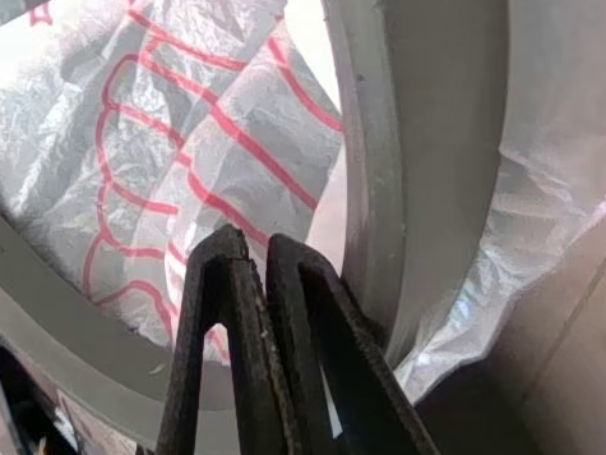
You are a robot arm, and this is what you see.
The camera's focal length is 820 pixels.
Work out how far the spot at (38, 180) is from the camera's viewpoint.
0.253 meters.

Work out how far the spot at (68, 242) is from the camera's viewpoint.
0.251 meters.

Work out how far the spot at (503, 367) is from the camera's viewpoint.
0.560 meters.

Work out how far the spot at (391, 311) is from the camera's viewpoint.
0.120 meters.

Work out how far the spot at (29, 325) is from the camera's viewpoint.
0.239 meters.

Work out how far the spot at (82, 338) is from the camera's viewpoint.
0.234 meters.

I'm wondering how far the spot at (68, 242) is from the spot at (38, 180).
0.022 meters.

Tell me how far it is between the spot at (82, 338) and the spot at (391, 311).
0.139 meters.

